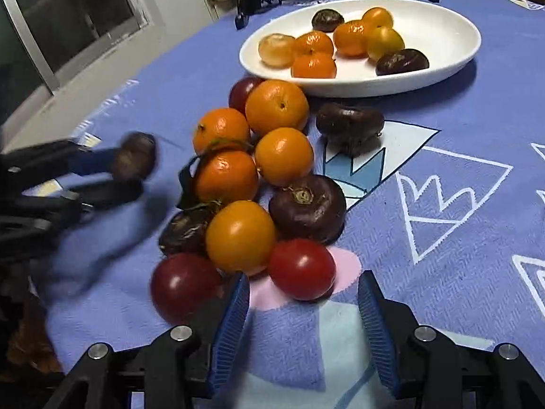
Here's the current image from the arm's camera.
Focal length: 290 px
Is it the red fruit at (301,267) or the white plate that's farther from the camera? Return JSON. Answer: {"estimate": "white plate"}
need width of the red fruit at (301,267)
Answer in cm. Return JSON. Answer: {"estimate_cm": 3.1}
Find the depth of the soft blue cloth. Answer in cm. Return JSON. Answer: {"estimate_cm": 13.3}
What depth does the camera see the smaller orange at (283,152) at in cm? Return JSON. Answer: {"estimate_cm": 16.9}
